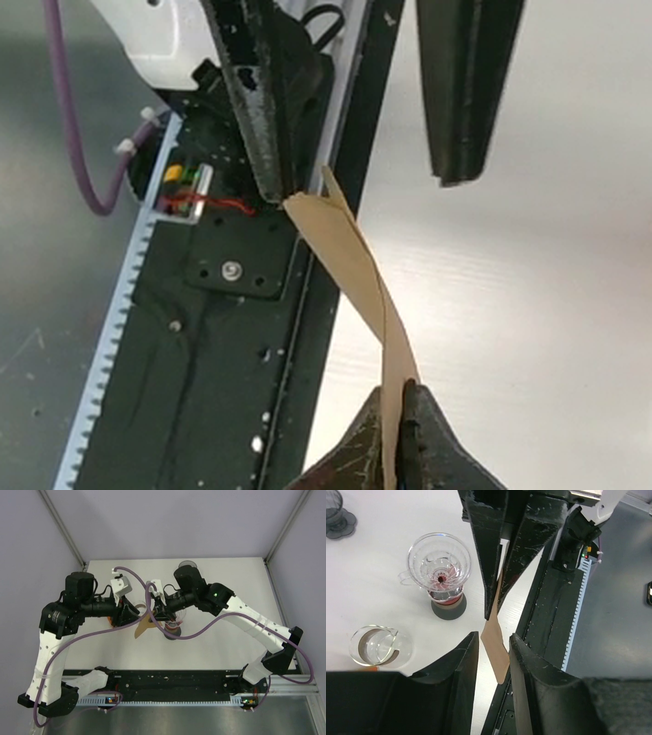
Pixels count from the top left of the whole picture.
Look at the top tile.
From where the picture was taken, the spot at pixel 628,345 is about 45.1 centimeters away.
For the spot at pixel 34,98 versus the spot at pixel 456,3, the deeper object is the spot at pixel 34,98.
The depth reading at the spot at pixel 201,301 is 51.0 centimeters.
